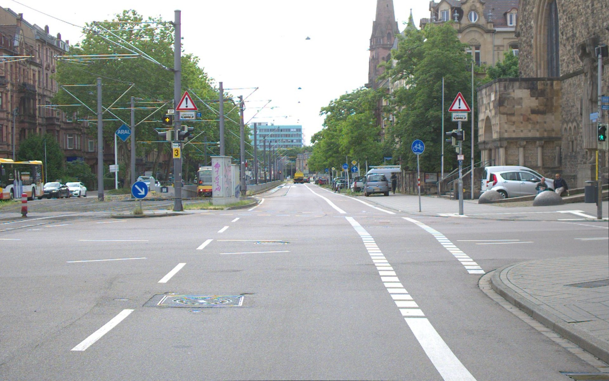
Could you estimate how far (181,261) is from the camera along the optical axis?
18.9 metres

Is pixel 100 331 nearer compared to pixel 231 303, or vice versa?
pixel 100 331

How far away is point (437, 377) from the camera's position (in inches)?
341

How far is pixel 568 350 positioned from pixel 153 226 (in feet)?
66.8

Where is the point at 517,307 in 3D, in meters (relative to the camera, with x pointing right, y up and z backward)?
(2.64, -1.47, -13.33)

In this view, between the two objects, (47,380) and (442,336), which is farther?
(442,336)

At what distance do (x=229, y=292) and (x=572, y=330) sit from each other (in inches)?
201

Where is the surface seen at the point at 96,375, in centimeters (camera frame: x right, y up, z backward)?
(-163, -148, -860)

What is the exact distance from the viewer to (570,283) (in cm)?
1451

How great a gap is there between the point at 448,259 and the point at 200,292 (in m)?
6.13

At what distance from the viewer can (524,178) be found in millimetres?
54578

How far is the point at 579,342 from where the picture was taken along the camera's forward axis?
34.7 feet

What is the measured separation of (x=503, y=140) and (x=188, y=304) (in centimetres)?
5264

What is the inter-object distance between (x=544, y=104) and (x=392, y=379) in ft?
183

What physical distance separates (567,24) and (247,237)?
150 ft

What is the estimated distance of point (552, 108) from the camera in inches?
2455

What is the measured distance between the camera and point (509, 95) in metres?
62.5

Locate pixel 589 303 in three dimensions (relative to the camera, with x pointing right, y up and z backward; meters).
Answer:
(3.34, -1.35, -12.64)

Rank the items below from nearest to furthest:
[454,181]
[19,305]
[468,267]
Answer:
1. [19,305]
2. [468,267]
3. [454,181]

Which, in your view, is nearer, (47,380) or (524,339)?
(47,380)

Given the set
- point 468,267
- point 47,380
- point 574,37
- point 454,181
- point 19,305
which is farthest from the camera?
point 454,181

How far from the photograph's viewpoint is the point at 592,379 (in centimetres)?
885

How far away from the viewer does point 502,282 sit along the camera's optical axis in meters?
15.1
